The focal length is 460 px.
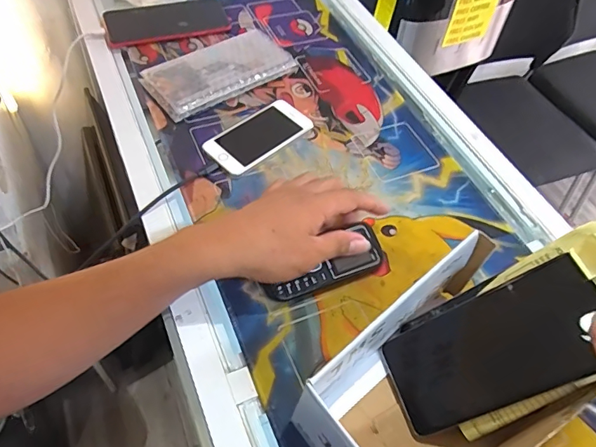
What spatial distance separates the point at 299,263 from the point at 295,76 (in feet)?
0.997

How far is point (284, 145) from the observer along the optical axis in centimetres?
50.6

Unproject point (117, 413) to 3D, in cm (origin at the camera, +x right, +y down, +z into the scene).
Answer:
(-52.0, 54.6, 129.6)

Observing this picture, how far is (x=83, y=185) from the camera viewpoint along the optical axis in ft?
3.869

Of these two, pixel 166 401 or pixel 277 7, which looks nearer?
pixel 277 7

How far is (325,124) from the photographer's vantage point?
53.7 centimetres

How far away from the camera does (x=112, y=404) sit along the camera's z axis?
1309mm

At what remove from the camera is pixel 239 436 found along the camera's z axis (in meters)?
0.337

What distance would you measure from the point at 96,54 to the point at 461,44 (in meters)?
0.786

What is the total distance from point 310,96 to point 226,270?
0.295m

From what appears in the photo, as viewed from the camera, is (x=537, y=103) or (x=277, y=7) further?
(x=537, y=103)

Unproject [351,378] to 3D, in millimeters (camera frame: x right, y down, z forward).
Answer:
(41, 121, 365)

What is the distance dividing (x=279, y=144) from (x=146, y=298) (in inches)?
9.13

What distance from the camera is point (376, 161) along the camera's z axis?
1.691 ft

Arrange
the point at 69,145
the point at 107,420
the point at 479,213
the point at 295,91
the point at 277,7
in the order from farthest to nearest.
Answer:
the point at 107,420, the point at 69,145, the point at 277,7, the point at 295,91, the point at 479,213

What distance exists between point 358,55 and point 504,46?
1.347m

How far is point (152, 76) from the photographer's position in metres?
0.519

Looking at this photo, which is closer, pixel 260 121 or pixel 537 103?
pixel 260 121

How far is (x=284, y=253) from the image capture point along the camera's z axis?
360mm

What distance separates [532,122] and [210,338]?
67.83 inches

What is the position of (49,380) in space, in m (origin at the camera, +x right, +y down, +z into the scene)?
(-0.187, 0.118, 0.336)

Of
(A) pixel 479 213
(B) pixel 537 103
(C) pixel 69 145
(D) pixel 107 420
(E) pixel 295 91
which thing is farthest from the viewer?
(B) pixel 537 103

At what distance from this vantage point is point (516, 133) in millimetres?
1771
